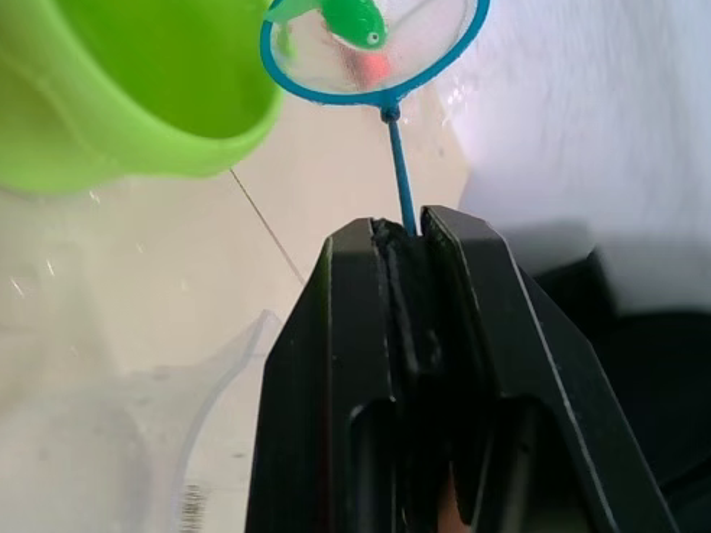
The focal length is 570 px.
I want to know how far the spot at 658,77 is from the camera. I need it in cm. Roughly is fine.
63 cm

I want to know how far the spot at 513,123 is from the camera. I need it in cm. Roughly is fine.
74 cm

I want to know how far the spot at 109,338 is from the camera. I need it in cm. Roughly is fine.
25 cm

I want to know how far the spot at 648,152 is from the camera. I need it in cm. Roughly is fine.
71 cm

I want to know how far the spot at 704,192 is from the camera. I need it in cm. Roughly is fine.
73 cm

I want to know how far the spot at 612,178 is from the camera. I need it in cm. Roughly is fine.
76 cm

